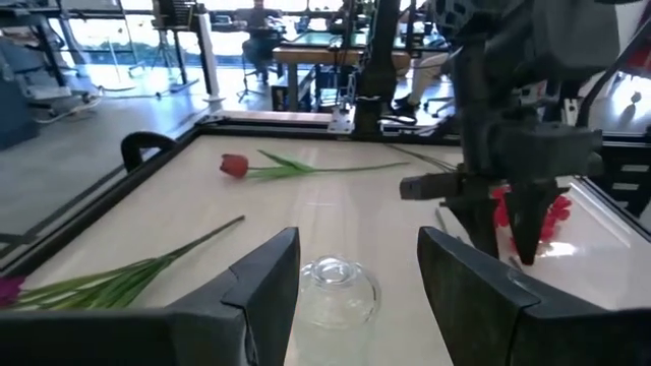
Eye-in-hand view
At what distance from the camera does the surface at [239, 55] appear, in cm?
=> Roughly 385.7 cm from the viewpoint.
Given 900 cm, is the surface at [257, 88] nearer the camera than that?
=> yes
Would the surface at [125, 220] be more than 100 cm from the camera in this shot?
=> no
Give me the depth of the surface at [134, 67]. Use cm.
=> Roughly 421.2 cm from the viewpoint.
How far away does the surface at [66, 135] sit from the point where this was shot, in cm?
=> The surface at [66, 135] sits about 289.6 cm away.
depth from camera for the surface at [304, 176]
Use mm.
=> Roughly 576 mm.
